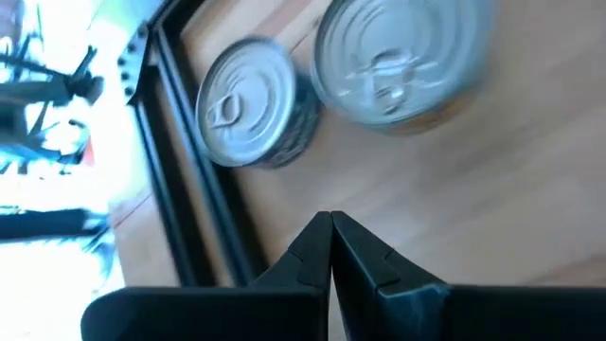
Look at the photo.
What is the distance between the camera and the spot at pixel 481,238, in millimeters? About 150mm
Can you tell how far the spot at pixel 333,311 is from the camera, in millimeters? About 187mm
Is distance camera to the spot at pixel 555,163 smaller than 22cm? Yes
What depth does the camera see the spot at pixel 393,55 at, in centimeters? About 14.6cm
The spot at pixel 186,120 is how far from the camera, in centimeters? About 26.0cm
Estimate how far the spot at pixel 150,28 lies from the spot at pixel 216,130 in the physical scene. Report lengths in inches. About 6.4in
